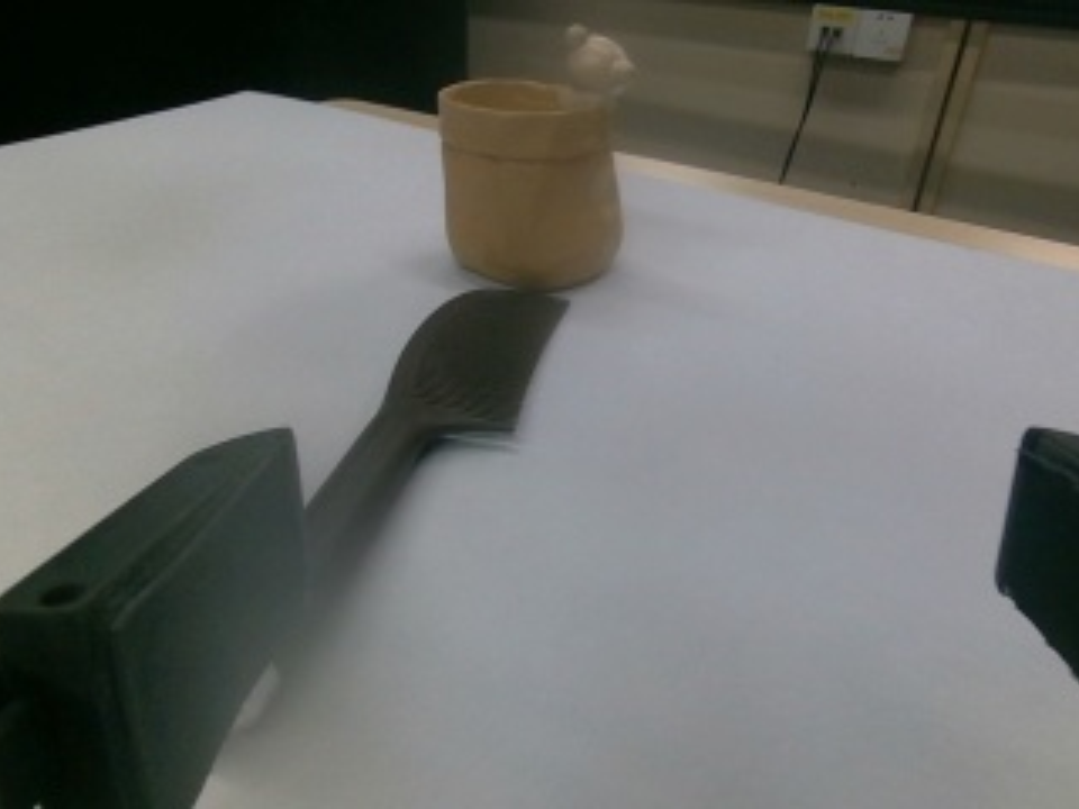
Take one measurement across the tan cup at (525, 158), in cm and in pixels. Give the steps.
Actual size ≈ 7.4 cm
Edges: (443, 158), (611, 158)
Size in pixels = 611 - 443 = 168 px
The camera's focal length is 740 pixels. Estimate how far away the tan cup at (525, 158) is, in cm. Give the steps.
Distance = focal length * actual size / size in pixels = 740 * 7.4 / 168 = 32.6 cm
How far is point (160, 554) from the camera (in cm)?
6.4
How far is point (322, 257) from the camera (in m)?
0.358
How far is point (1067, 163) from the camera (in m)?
1.240
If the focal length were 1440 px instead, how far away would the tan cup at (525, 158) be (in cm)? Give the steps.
Distance = focal length * actual size / size in pixels = 1440 * 7.4 / 168 = 63.4 cm
